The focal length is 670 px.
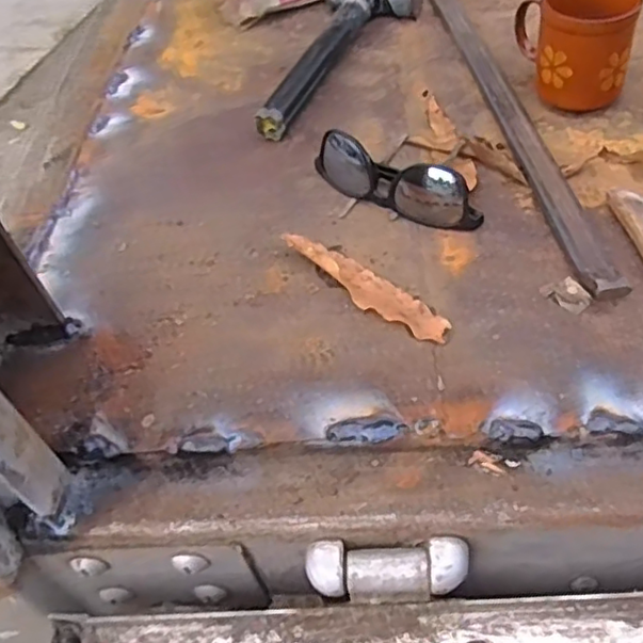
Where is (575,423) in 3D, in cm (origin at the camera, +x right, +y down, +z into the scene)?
(14.0, 5.6, 36.0)

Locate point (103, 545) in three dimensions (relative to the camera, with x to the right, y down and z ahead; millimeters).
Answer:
(-119, 123, 381)

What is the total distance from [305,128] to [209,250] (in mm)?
159

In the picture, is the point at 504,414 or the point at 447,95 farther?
the point at 447,95

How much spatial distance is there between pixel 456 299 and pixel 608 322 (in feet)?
0.31

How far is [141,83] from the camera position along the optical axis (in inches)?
26.57

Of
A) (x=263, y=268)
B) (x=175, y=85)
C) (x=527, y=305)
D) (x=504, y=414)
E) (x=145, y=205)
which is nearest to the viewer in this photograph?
(x=504, y=414)

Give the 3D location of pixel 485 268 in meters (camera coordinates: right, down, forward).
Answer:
(0.112, -0.036, 0.445)

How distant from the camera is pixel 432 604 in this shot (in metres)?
0.36

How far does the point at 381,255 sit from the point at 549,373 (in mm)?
150

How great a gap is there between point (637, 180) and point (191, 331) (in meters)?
0.35

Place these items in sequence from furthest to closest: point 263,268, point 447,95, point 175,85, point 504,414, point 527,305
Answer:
point 175,85 > point 447,95 > point 263,268 > point 527,305 > point 504,414

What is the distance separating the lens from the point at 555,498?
0.35 meters

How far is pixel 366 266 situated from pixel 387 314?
5.2cm

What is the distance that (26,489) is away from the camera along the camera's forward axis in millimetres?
352

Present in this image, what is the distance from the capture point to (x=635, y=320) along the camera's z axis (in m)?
0.40

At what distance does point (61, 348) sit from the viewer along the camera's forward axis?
450mm

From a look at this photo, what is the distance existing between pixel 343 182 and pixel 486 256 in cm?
13.3

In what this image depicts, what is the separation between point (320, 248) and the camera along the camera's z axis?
1.570 ft

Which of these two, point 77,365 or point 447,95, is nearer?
point 77,365

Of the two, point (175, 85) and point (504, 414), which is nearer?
point (504, 414)

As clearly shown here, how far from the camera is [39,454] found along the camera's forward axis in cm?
36.2

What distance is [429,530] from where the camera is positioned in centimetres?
35.3
